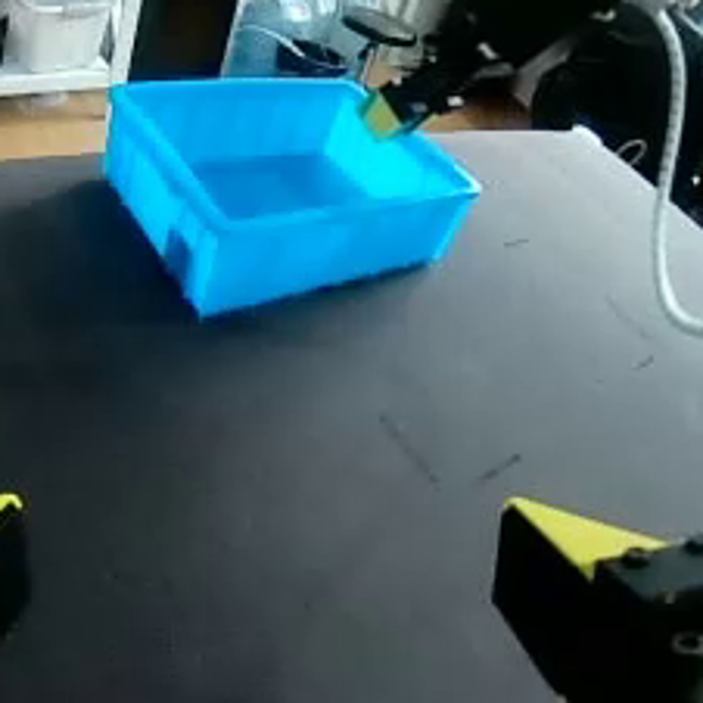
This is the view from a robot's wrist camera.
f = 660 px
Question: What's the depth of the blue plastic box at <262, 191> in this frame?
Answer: 50.3 cm.

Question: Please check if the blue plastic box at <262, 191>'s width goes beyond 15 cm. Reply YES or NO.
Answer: YES.

